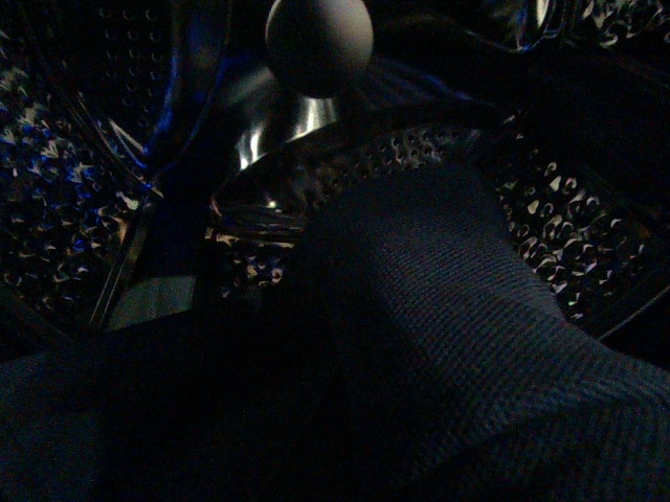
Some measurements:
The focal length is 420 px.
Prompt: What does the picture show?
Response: A dim view inside a perforated metal drum, with dark ribbed fabric in the foreground and a pale rounded object near the top.

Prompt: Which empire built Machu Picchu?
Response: The Inca Empire

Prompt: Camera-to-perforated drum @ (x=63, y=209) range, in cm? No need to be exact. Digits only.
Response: 34

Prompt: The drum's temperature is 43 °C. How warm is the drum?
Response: 43 °C

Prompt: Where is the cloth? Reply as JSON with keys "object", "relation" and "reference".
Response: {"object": "dark cloth", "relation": "in", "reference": "metal drum"}

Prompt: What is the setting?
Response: Inside a metal washing machine drum

